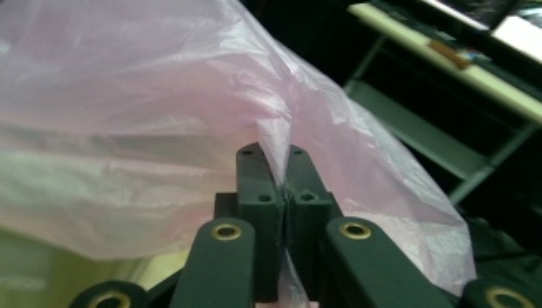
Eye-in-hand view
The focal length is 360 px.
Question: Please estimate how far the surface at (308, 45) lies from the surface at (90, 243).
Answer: 63.7 inches

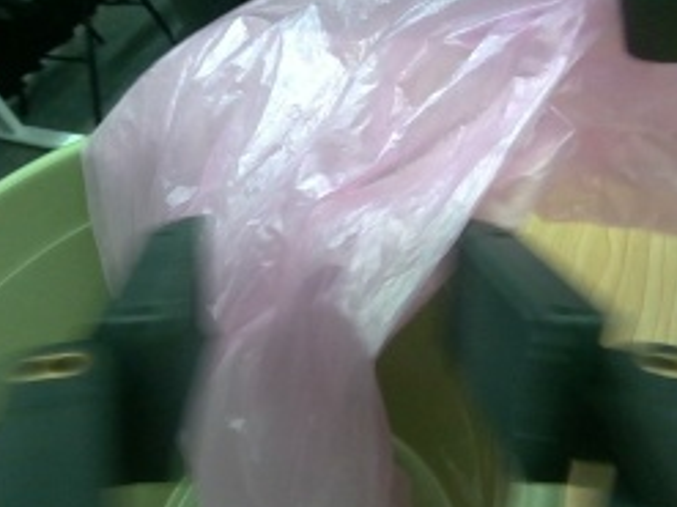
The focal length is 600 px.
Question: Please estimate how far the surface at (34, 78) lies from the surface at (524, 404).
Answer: 97.2 inches

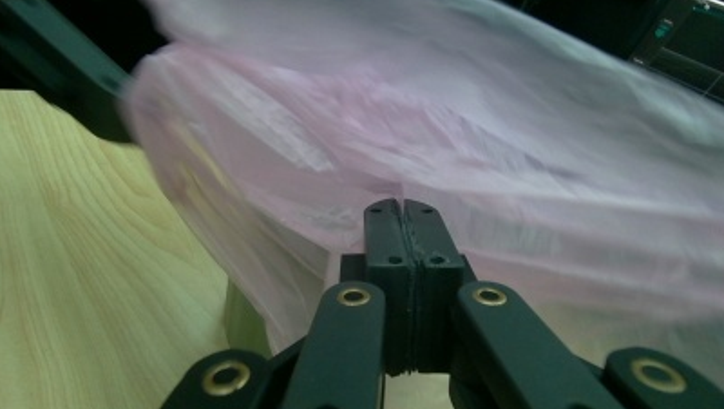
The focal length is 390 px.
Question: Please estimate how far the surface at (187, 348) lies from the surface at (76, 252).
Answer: 5.0 inches

